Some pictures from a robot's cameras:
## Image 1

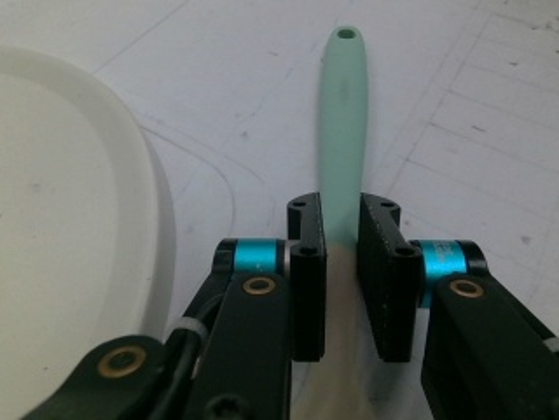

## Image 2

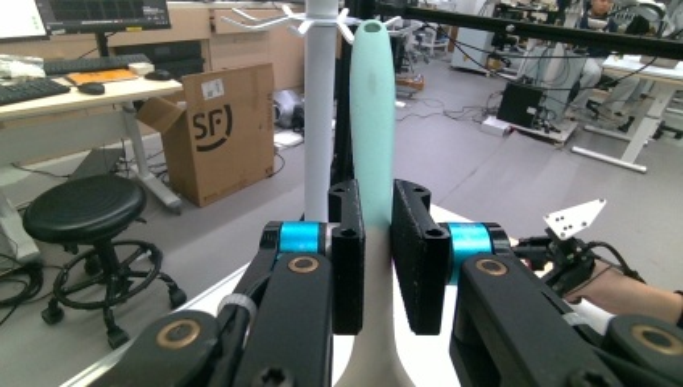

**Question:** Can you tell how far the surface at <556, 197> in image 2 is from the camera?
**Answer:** 86.5 in

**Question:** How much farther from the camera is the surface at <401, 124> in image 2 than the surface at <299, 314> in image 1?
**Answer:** 116.1 in

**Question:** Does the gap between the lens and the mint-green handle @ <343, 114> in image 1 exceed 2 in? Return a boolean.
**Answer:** true

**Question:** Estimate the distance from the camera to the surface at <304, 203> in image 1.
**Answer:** 3.8 in

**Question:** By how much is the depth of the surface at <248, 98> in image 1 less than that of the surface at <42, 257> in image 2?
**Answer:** 50.0 in

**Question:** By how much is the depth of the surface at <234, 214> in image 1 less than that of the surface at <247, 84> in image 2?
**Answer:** 62.0 in

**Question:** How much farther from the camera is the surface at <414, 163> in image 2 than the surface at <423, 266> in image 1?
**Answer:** 93.3 in

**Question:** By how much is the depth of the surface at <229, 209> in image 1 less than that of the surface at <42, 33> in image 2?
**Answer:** 45.9 in

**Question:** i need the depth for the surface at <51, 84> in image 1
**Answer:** 5.7 in

